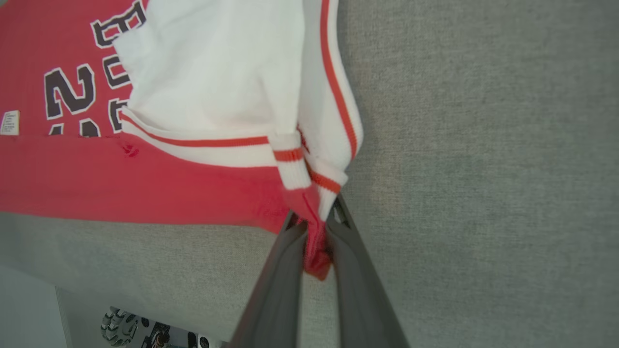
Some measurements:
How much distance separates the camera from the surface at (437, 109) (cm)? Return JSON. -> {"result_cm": 11.4}
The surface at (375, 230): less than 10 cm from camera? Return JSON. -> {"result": false}
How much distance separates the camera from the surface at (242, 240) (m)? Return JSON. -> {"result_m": 0.157}
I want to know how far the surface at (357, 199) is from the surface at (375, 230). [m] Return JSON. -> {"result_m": 0.019}
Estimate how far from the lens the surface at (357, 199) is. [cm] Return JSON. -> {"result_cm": 12.9}
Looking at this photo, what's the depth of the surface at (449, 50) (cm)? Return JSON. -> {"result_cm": 11.1}
